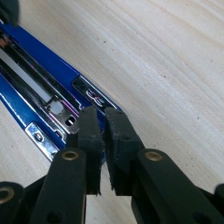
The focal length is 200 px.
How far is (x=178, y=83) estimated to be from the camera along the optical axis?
145mm

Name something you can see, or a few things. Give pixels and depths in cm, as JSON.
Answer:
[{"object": "open staple channel", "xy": [39, 93], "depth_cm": 11.7}]

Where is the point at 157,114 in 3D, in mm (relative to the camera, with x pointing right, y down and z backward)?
(29, 2, -140)

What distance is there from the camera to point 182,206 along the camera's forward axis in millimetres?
50

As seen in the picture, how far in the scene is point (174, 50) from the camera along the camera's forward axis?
0.497 feet

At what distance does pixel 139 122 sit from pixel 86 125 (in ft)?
0.215

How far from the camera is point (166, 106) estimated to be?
0.464ft

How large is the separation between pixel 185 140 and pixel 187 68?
0.163 feet

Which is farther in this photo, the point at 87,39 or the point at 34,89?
the point at 87,39

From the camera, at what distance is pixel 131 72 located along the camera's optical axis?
0.149 m

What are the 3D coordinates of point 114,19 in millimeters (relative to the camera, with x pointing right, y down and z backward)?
(1, -74, -162)

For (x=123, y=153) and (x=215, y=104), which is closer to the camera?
(x=123, y=153)

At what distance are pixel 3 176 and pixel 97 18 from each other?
0.141m

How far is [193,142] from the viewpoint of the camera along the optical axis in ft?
0.442

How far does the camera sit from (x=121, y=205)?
12.7cm

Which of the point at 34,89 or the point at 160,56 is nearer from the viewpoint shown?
the point at 34,89

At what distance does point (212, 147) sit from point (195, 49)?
68 millimetres

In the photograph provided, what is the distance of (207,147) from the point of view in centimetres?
13.4
